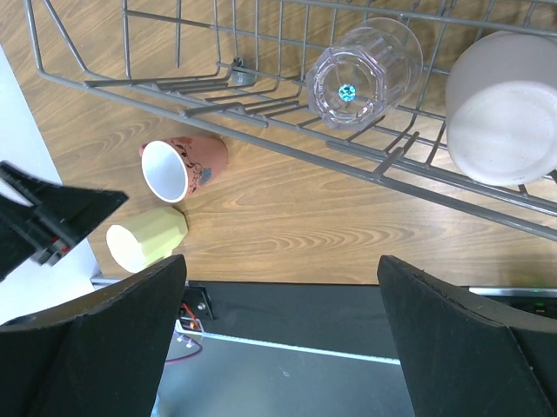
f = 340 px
From the middle of the image, which direction, left or right, should a sideways sweep go so that it reaches the border having never met the cup?
right

The cup would end up on which side, right or left, if the picture were turned through 360°?
left

